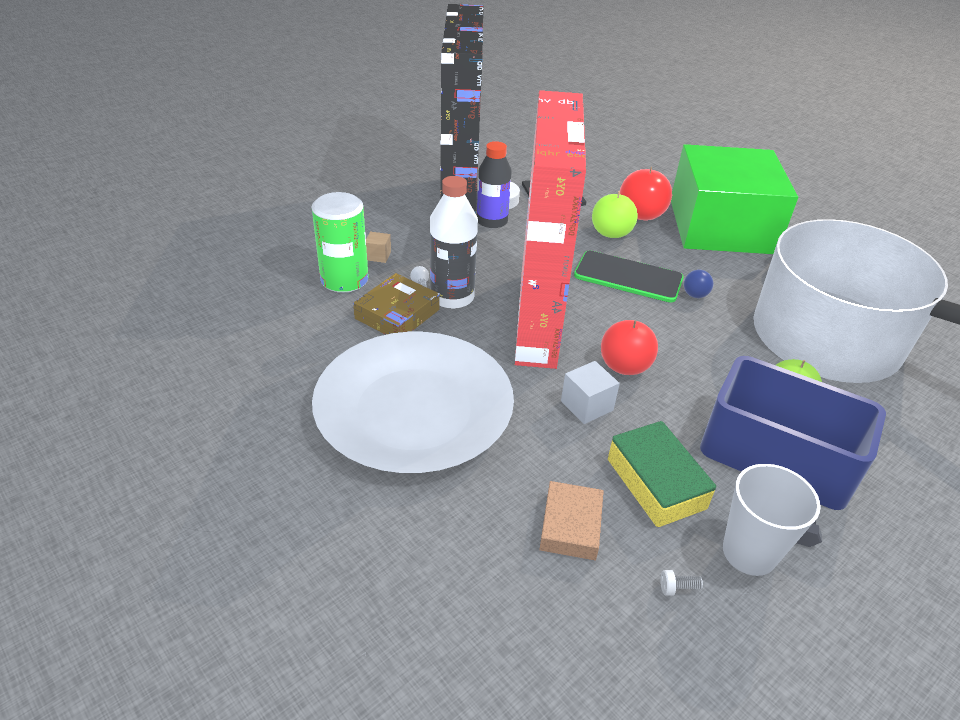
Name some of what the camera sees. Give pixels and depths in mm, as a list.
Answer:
- bin (801, 413): 838 mm
- plate (412, 402): 865 mm

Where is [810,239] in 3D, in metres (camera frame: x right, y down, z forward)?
(0.449, -0.164, 1.012)

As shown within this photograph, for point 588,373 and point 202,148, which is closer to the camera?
point 588,373

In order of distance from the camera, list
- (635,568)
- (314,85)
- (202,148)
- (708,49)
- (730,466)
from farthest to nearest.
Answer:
(708,49), (314,85), (202,148), (730,466), (635,568)

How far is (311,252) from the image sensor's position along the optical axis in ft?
3.585

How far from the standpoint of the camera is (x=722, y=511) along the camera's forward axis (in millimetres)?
770

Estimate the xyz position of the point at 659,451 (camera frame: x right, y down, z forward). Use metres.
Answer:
(0.187, 0.096, 0.778)

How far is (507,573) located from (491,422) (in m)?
0.182

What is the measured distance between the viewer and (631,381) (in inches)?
35.93

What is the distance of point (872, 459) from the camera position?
2.391 feet

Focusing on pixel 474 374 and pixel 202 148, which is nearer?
pixel 474 374

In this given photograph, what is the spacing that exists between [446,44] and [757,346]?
0.562 metres

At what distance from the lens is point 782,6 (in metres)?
2.104

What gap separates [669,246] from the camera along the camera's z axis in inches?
45.06

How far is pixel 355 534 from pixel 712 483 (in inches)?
14.14

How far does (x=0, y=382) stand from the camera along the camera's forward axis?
867mm

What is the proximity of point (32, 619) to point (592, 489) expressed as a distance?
1.723 feet

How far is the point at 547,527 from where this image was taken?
0.720 metres
